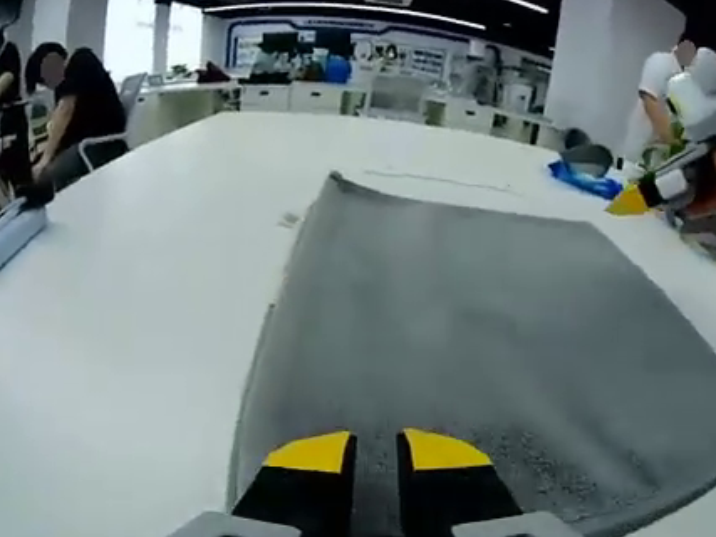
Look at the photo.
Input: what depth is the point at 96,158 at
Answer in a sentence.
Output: The z-distance from the camera to the point at 96,158 is 4.5 ft.
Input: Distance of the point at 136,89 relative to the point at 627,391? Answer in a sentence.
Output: The point at 136,89 lies at a distance from the point at 627,391 of about 7.4 ft.
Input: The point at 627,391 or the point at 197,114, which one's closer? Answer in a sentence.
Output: From the camera's viewpoint, the closer of the point at 197,114 and the point at 627,391 is the point at 627,391.
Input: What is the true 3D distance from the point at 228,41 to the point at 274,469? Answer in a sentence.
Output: In the real scene, the point at 228,41 and the point at 274,469 are separated by 24.6 ft, point to point.
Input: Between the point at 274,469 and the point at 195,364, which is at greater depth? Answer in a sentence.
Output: Of the point at 274,469 and the point at 195,364, the one sitting further away is the point at 195,364.
